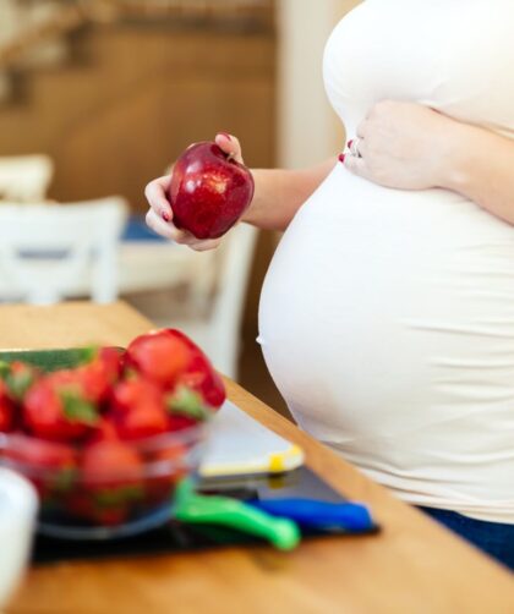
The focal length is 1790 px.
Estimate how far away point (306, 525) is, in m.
1.155
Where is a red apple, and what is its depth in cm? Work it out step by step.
Pixel: (208, 191)
Edge pixels: (207, 237), (211, 142)
Span in pixels = sqrt((211 - 207)**2 + (237 - 142)**2) = 95 px
Actual span ~ 8.0 cm
Distance from the camera = focal length * actual span / span in pixels = 1790 * 8.0 / 95 = 150.7 cm
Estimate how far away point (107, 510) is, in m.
1.102
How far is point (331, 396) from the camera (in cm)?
152.4
